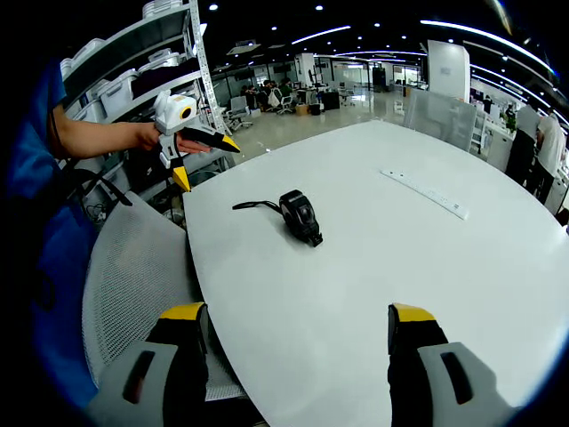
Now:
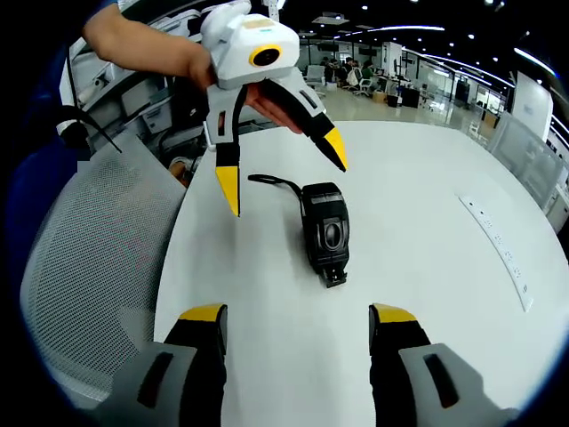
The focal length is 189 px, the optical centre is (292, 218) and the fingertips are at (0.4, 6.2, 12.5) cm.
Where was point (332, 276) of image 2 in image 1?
[314, 239]
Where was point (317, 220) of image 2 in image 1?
[295, 208]
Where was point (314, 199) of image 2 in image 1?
[290, 200]
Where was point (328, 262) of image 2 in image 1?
[309, 232]
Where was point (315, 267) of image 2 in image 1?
[302, 238]
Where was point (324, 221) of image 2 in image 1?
[299, 208]
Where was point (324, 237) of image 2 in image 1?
[302, 217]
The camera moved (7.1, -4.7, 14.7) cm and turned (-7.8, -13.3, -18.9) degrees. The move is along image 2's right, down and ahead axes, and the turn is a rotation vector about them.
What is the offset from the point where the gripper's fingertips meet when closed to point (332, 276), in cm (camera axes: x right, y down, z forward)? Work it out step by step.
Match in image 1: (314, 239)
Lens distortion: too large to triangulate
Depth ≈ 20.0 cm
Right of the camera ≈ 4.4 cm
Down from the camera ≈ 6.5 cm
From the fingertips = (right, down, depth) − fingertips = (4.4, 6.5, 20.0) − (0.4, 6.2, 12.5) = (4.0, 0.3, 7.5) cm
Between the fingers? no
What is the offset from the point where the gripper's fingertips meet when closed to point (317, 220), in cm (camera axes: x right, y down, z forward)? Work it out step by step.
Match in image 1: (295, 208)
Lens distortion: small
Without the rotation = (295, 208) rotated by (7.8, 13.3, 18.9) degrees = (347, 190)
Shift in x = 347 − 317 = 30 px
Pixels from centre = 347 − 292 = 55 px
Depth = (focal length × move right − pixels from centre × move ahead) / shift = (189 × 7.1 − 55 × 14.7) / 30 = (1341.9 − 808.5) / 30 = 533.4 / 30 = 17.8 cm
Right of the camera = (x − centre x) × depth / focal length = (317 − 292) × 17.8 / 189 = 2.4 cm
Down from the camera = (y − centre y) × depth / focal length = (220 − 218) × 17.8 / 189 = 0.2 cm
From the fingertips = (right, down, depth) − fingertips = (2.4, 0.2, 17.8) − (0.4, 6.2, 12.5) = (2.0, -6.0, 5.3) cm
Between the fingers? no
